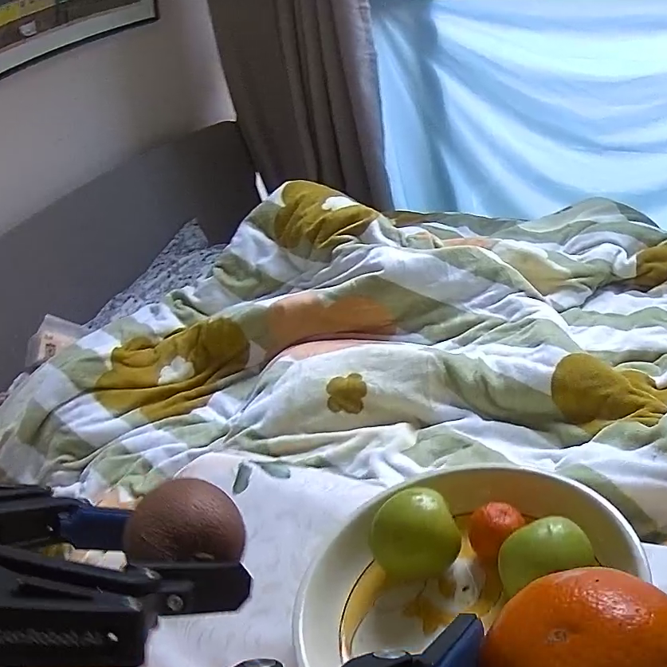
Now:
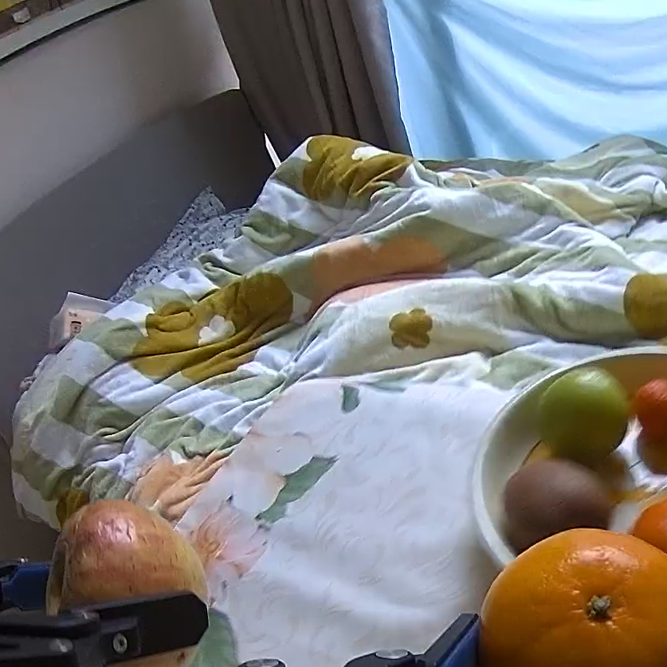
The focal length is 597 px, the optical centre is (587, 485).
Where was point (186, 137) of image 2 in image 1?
[176, 166]
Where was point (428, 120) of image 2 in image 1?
[413, 168]
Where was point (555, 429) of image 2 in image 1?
[381, 549]
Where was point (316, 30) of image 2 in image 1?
[308, 70]
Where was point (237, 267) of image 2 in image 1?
[204, 307]
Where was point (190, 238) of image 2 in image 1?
[170, 270]
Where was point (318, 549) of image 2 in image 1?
[184, 627]
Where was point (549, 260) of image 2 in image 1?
[492, 331]
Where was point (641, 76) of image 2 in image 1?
[622, 137]
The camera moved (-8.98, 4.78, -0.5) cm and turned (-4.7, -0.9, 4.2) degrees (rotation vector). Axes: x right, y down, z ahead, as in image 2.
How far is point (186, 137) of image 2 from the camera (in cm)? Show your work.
In image 1: (176, 166)
Lens distortion: too large to triangulate
Estimated depth ≈ 103.6 cm
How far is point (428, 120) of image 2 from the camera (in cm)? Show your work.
In image 1: (413, 168)
Lens distortion: too large to triangulate
Estimated depth ≈ 135.4 cm
